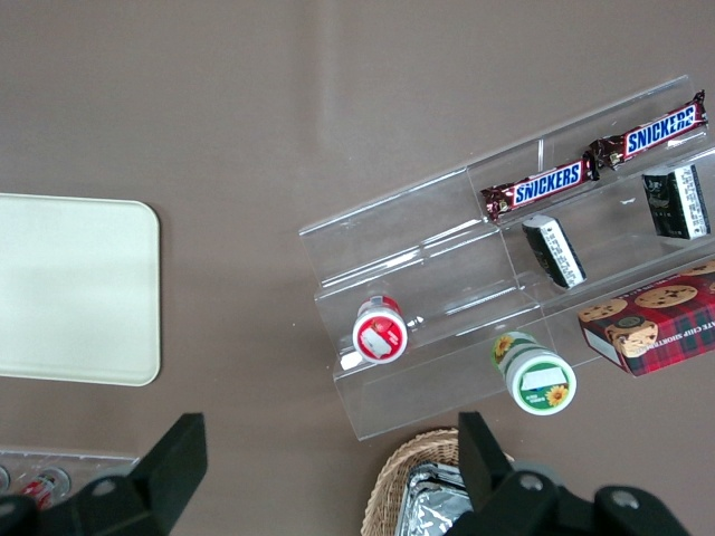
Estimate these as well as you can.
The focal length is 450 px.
From the camera, how far is the spot at pixel (480, 275)?
Answer: 57.7 cm
how far away is the spot at pixel (167, 255) from the camera in this shot
Answer: 59.4 cm
If I'm looking through this camera, how far away is the spot at pixel (467, 98)?
Answer: 54.7 cm
Estimate, in the real 3D scene, the distance from the spot at pixel (335, 247) to the spot at pixel (198, 393).
Answer: 28.2 cm
In this picture, how far from the camera is the spot at pixel (198, 393)?
Answer: 61.8 cm
What's the depth of the spot at pixel (288, 471) in this frame?
Answer: 62.7 cm
Distance from the spot at pixel (167, 255) to the spot at pixel (288, 471)?
Answer: 34.5 cm
Estimate how far from the lens the spot at pixel (134, 289) is.
Answer: 60.3 cm
